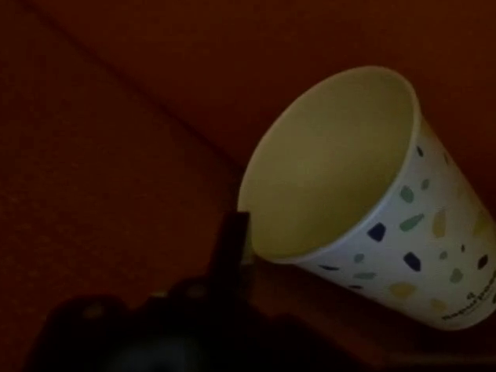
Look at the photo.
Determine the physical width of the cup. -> About 0.075 m.
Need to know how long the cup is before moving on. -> About 0.120 m.
